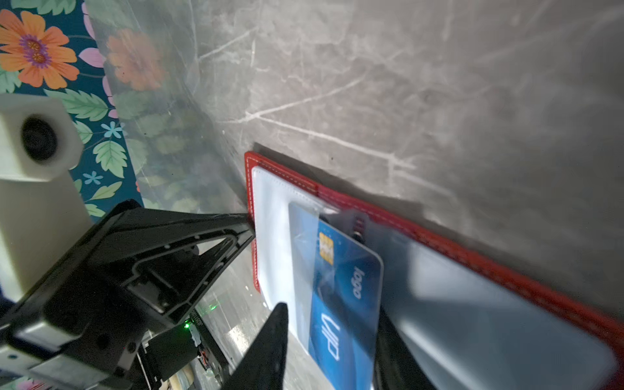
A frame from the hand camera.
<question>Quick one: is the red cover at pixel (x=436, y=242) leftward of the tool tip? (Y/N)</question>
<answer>N.</answer>
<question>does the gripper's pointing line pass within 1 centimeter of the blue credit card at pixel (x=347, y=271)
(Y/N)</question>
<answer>N.</answer>
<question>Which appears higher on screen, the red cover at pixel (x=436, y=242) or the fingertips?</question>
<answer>The red cover at pixel (x=436, y=242).</answer>
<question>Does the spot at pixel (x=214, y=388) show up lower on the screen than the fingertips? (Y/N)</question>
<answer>Y.</answer>
